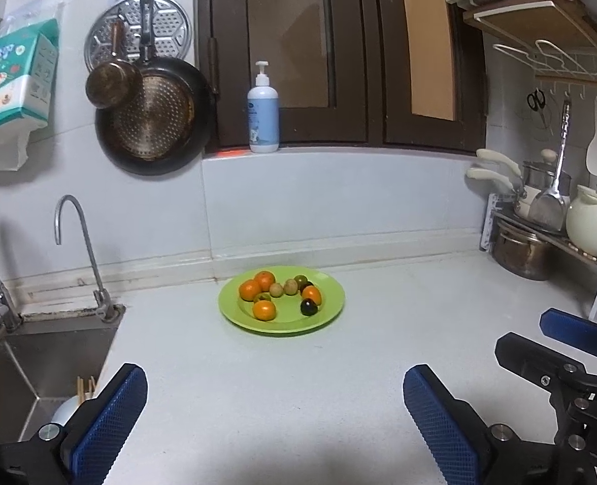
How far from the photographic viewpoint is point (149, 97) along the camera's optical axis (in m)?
0.452

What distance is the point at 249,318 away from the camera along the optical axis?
1.577 feet

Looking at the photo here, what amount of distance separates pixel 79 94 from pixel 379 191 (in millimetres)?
656

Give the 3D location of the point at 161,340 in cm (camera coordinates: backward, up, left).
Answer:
(-43.9, -15.2, 21.5)

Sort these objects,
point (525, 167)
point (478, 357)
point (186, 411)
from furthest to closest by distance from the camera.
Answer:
point (525, 167) → point (478, 357) → point (186, 411)

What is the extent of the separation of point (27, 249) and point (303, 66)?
74.3cm

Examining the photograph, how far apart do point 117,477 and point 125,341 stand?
25.4 cm

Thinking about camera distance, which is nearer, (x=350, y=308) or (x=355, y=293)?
(x=350, y=308)

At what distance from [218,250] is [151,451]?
431 mm

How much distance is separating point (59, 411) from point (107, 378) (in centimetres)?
24.0

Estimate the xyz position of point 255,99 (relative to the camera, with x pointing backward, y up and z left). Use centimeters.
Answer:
(-54.8, 27.6, 7.7)

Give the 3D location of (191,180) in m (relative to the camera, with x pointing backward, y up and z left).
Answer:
(-0.566, 0.123, 0.203)

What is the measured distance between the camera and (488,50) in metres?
0.649

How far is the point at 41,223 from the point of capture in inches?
19.74

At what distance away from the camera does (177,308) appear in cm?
52.9

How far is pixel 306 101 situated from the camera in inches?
25.49

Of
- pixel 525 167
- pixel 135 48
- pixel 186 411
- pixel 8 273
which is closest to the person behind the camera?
pixel 186 411

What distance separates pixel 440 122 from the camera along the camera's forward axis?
0.716 meters

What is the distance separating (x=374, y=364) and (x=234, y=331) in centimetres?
22.1

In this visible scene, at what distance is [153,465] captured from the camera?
0.237 meters

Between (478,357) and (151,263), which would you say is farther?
(151,263)

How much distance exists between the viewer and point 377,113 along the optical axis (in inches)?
26.51

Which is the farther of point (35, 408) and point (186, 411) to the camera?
point (35, 408)
